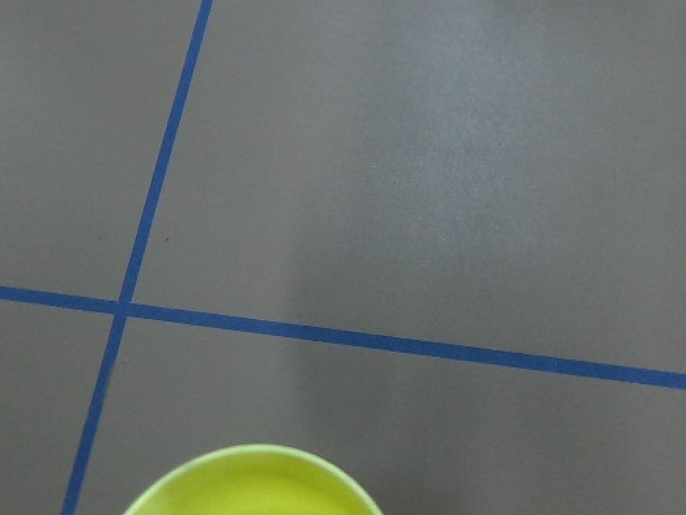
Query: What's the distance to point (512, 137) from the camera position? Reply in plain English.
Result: 454 mm or so.
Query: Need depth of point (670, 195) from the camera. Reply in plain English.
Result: That's 427 mm.
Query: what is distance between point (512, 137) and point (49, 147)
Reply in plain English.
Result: About 373 mm apart.
